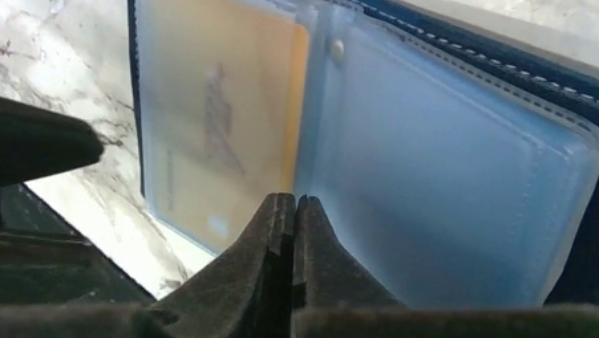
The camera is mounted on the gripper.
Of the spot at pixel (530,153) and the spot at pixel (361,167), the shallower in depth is the spot at pixel (530,153).
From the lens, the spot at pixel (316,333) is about 34 mm away.
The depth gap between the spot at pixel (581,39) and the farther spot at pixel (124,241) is 151 mm.
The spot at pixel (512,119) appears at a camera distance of 113 mm.
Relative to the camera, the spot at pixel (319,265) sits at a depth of 95 mm.
